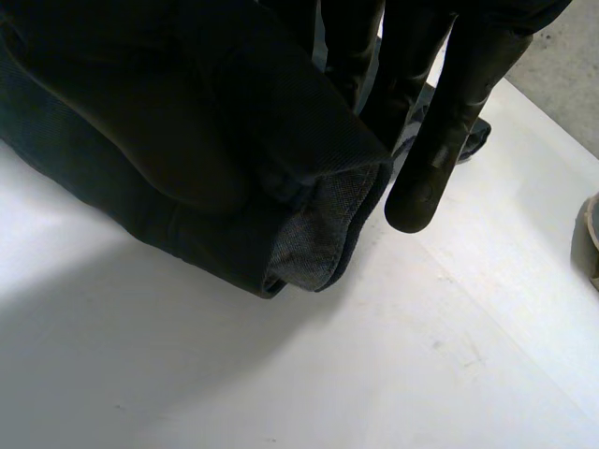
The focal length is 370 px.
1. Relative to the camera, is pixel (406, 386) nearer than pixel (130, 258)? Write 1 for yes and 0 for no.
0
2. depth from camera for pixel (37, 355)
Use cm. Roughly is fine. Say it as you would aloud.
Ten centimetres.
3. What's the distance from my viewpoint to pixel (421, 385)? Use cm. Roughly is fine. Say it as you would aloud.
Sixteen centimetres.
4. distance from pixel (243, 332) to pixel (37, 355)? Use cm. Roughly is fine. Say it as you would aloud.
Six centimetres.
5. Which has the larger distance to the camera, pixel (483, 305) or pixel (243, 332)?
Pixel (483, 305).
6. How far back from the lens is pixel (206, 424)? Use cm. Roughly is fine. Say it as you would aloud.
Eleven centimetres.
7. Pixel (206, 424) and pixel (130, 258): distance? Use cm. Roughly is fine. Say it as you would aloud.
Six centimetres.
